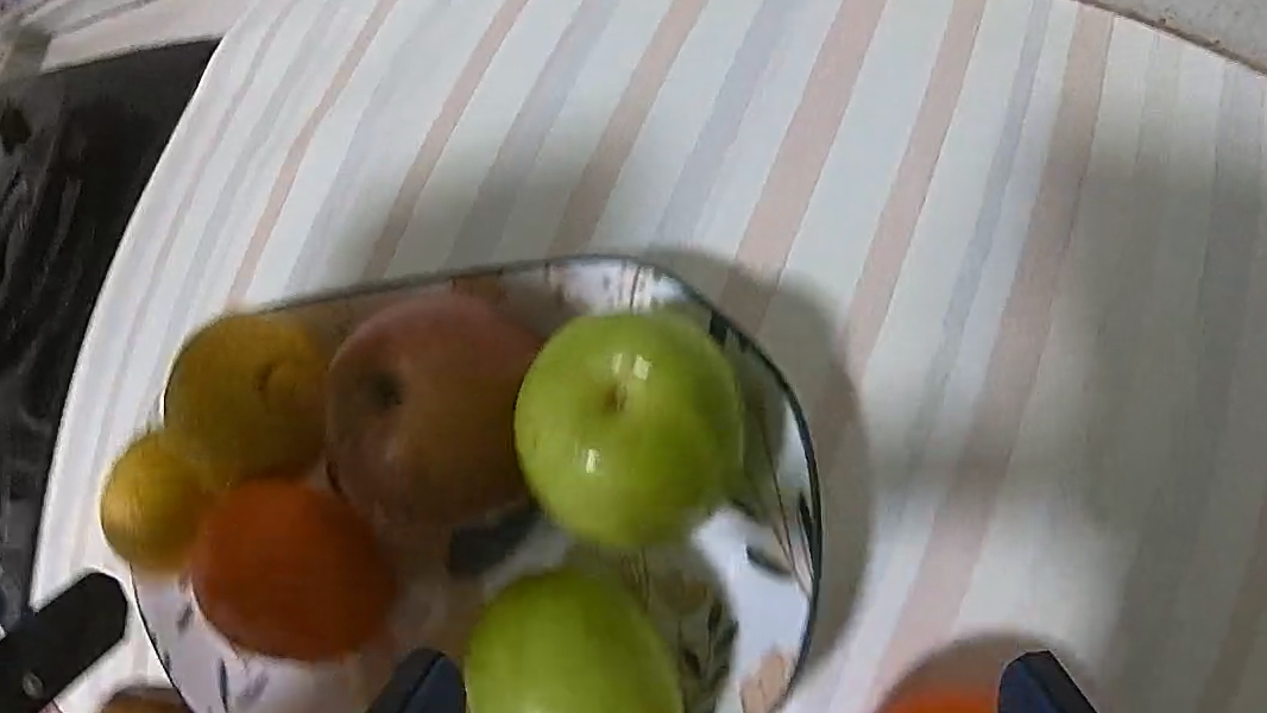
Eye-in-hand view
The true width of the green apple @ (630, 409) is 2.0 in.
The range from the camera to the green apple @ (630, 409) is 6.0 in.
